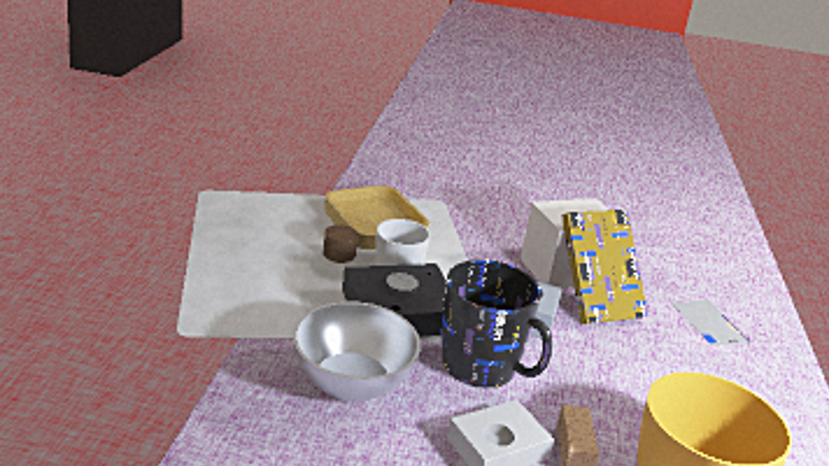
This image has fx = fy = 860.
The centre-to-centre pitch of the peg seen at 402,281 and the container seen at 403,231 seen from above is 9 cm.
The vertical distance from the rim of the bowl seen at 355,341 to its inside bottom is 4 cm.
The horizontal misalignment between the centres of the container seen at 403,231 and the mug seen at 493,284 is 20 cm.
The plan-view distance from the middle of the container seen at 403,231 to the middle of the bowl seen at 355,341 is 22 cm.
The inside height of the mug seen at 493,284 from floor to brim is 9 cm.
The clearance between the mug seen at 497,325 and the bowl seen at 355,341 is 3 cm.
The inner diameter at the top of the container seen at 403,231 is 6 cm.
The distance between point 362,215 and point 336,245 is 12 cm.
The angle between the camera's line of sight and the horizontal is 29°.
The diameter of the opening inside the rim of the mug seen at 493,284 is 9 cm.
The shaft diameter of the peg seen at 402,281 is 4 cm.
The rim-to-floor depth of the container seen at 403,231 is 4 cm.
